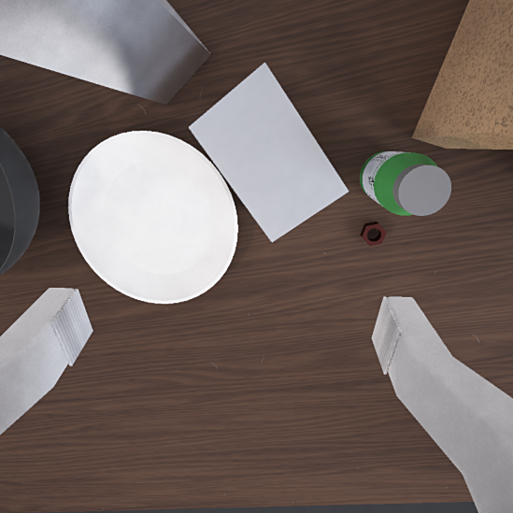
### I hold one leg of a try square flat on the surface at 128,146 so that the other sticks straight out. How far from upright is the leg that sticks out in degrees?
~32°

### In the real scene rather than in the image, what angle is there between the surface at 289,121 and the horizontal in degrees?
~0°

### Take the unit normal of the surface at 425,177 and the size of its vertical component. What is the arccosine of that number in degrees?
~0°

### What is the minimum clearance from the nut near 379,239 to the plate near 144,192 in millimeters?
~114 millimeters

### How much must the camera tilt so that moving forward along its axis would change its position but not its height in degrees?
~70°

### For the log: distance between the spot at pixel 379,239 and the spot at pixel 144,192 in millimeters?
~228 millimeters

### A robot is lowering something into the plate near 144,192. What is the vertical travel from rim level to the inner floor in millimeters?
~15 millimeters

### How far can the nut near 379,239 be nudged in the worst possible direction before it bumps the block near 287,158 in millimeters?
~46 millimeters

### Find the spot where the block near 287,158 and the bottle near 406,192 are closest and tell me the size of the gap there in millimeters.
~18 millimeters

